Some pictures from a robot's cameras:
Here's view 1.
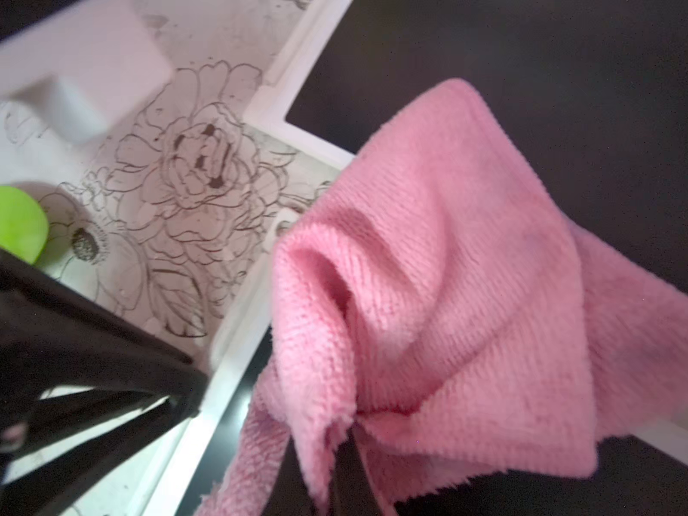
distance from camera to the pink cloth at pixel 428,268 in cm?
Approximately 9.3cm
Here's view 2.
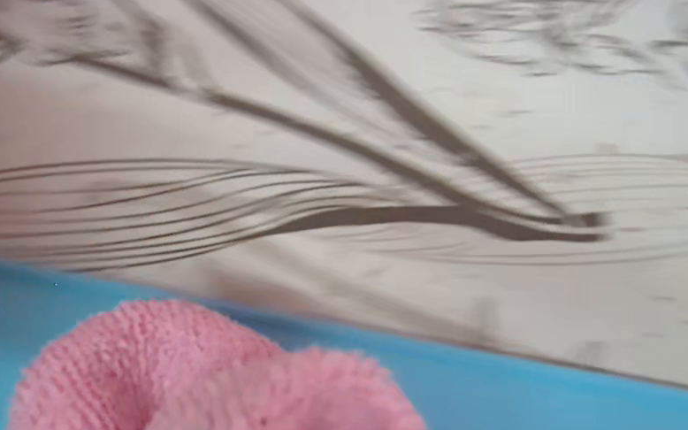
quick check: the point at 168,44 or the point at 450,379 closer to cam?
The point at 450,379
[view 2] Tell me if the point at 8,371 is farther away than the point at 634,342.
No
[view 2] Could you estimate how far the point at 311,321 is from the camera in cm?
Approximately 16.1cm
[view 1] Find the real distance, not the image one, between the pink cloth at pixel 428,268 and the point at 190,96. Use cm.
Approximately 15.5cm
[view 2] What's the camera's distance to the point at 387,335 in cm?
Approximately 16.3cm
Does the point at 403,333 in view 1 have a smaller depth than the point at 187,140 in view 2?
Yes
